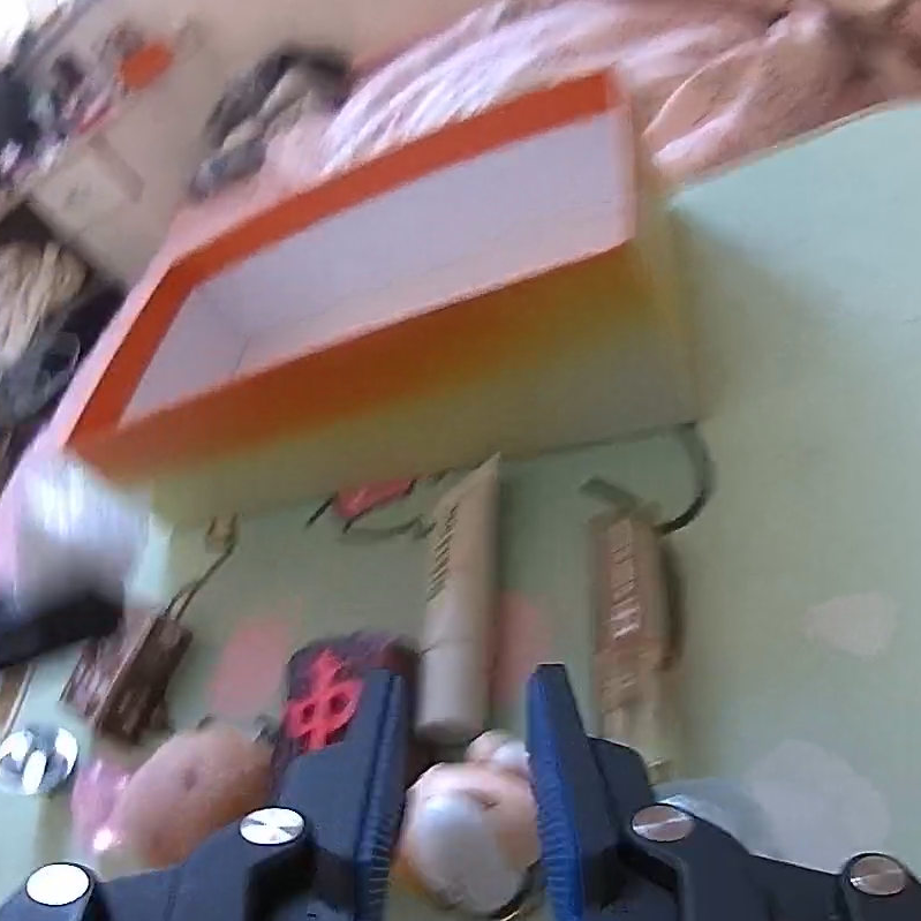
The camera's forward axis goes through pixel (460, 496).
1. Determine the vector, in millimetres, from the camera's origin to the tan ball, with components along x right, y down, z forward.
(-78, 78, 179)
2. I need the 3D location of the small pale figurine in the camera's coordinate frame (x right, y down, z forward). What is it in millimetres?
(1, 65, 133)
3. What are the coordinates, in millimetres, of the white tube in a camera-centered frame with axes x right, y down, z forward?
(0, 25, 188)
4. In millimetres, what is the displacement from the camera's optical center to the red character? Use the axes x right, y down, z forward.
(-34, 48, 176)
